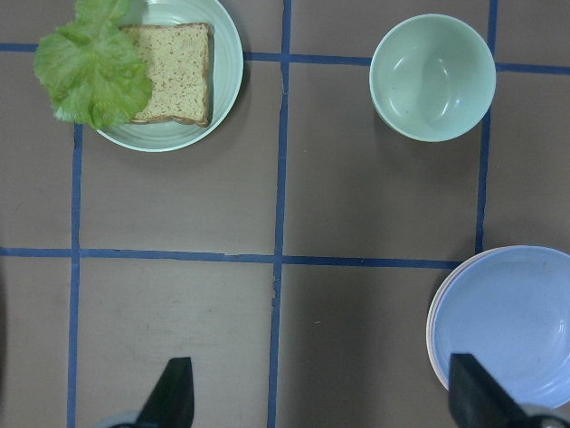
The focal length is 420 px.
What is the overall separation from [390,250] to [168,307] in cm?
27.6

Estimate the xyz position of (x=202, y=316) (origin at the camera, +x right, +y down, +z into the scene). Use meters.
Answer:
(-0.100, 0.124, 0.514)

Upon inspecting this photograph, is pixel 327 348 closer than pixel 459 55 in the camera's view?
No

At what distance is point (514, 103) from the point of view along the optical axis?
1.625 ft

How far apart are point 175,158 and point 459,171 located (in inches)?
13.30

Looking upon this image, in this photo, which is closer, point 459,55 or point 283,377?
point 459,55

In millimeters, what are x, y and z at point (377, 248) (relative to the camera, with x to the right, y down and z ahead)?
(112, 41, 509)

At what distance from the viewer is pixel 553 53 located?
0.49 metres

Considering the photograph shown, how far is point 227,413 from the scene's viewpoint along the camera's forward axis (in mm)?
520

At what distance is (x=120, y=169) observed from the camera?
1.650 ft

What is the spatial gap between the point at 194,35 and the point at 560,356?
0.57 metres

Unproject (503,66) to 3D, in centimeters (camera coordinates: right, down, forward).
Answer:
(25.7, -17.3, 49.2)

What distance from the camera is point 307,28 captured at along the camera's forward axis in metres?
0.49

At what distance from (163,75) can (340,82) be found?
0.20 m

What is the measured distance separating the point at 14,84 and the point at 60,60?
0.270 feet

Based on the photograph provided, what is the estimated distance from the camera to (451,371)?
13.3cm

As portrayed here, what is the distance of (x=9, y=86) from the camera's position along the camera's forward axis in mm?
495

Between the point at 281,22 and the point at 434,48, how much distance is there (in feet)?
0.58

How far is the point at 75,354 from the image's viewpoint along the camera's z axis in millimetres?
519

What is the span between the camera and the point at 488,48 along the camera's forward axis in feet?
1.47
